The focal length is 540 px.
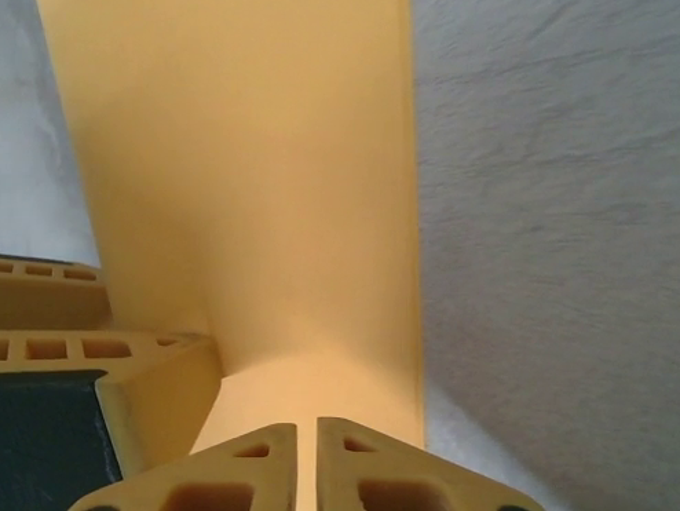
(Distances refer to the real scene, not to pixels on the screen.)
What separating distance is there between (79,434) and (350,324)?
0.183 feet

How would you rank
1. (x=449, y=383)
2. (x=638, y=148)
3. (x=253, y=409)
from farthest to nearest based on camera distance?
(x=253, y=409), (x=449, y=383), (x=638, y=148)

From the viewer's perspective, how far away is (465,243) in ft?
0.278

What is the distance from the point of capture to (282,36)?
9.8 cm

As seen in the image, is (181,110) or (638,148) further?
(181,110)

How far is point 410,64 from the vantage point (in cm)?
8.2

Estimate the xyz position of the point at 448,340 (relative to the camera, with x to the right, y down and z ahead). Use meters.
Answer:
(0.018, 0.014, 0.093)

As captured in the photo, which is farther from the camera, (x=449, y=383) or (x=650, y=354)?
(x=449, y=383)

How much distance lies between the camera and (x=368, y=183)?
3.74 inches

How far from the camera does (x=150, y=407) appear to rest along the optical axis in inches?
4.31

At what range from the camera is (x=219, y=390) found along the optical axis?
14.4cm

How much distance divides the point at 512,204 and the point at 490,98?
1.5 centimetres

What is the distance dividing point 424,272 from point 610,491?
0.041 m

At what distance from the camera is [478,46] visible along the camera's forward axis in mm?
74

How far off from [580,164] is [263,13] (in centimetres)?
6.3

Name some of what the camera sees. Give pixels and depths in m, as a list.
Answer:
- thin bright orange paper sheet [241, 128]: 0.114 m

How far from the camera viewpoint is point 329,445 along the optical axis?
0.080m

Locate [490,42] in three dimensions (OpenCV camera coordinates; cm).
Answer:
(2.0, -2.8, 7.3)
